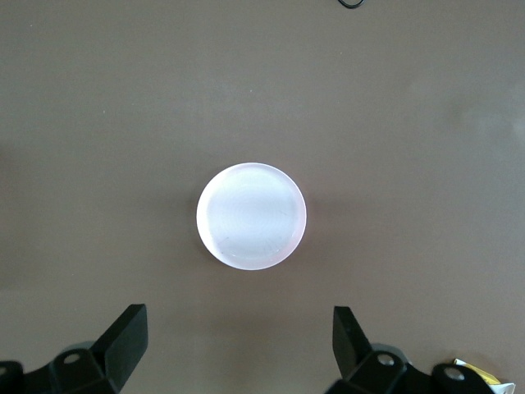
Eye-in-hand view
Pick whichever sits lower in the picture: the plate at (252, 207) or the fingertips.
The fingertips.
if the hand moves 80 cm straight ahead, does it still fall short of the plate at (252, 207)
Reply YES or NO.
NO.
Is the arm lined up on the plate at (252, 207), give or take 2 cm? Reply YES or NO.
YES.
